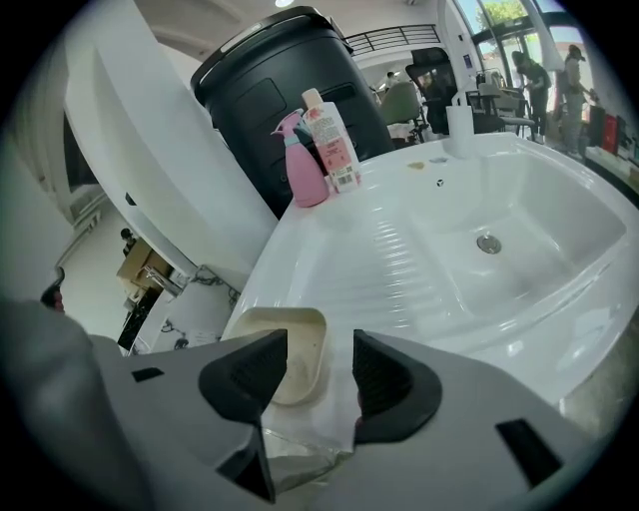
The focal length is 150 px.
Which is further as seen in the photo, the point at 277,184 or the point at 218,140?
the point at 277,184

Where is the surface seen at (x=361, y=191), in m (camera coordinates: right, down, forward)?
(0.081, -0.131, 0.284)

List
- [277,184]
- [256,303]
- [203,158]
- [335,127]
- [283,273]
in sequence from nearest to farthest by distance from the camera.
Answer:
[256,303] < [283,273] < [335,127] < [203,158] < [277,184]

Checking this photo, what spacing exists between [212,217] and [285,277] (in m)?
0.27

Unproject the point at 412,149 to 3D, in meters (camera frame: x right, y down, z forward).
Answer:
(0.221, -0.260, 0.287)

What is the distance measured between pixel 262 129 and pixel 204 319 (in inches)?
23.72

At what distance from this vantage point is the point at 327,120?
213 millimetres

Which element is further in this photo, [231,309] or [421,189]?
[231,309]

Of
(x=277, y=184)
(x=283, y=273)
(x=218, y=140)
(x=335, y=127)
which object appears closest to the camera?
(x=283, y=273)

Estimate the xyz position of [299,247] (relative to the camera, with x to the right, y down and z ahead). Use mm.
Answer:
(-34, -14, 229)

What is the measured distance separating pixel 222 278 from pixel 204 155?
36.7 centimetres

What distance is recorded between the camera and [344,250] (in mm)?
188

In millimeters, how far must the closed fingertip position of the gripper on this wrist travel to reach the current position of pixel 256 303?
96

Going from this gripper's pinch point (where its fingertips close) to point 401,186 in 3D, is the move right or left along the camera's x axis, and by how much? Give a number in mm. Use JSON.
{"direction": "right", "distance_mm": 153}

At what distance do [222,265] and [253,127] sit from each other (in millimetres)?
442

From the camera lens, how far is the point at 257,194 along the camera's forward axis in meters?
0.46

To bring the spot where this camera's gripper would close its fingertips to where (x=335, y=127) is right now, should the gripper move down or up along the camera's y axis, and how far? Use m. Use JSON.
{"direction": "up", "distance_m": 0.286}

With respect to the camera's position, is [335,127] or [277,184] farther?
[277,184]

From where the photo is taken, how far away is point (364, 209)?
0.24 meters

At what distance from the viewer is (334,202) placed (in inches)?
11.74

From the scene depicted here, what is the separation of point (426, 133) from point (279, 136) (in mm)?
1321

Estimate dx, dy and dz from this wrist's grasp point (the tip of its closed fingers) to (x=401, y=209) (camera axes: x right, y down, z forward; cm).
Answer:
(12.6, -12.3, 9.6)

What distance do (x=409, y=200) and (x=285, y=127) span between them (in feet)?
0.90

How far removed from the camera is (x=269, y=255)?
9.18 inches

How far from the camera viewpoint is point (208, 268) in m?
0.41

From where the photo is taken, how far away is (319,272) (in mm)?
176

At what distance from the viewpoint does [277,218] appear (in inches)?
22.75
